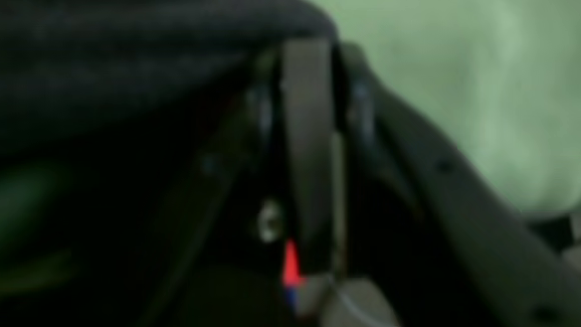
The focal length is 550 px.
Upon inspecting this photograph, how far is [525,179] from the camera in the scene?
165mm

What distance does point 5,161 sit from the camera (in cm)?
14.3

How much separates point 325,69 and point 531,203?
9.8 cm

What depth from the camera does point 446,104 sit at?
0.162 metres

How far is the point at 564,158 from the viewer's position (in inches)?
6.51

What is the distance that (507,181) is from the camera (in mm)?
165

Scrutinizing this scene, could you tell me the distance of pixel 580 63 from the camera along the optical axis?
0.163m

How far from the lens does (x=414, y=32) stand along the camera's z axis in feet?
0.526

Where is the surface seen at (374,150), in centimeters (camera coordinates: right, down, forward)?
(1.4, -0.2, 8.9)

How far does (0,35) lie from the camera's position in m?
0.138

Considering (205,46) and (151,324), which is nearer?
(151,324)

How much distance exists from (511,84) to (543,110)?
1.3cm

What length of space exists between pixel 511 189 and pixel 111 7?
12.5 cm

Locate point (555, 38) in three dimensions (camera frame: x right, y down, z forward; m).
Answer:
(0.082, -0.038, 0.162)

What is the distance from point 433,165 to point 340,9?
0.090m

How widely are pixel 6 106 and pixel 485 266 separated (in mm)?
121

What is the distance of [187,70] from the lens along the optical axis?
0.140m

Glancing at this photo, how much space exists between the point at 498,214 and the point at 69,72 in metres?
0.110

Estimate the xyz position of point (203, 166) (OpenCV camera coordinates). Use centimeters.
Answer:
(-1.3, 0.0, 8.6)
